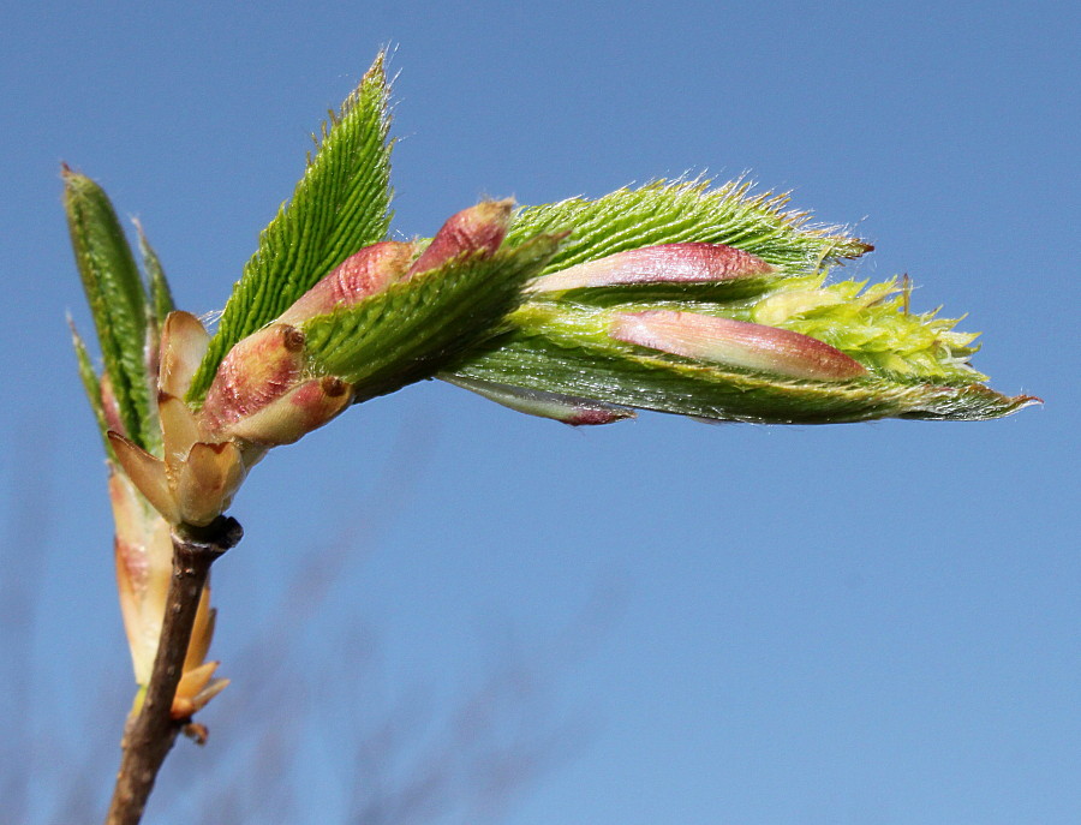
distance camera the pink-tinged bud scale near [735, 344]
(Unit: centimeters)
Maybe 9.3 centimeters.
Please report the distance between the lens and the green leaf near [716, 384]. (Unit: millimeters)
Around 93 millimeters.
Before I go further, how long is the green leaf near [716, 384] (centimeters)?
3.1 centimeters end to end.
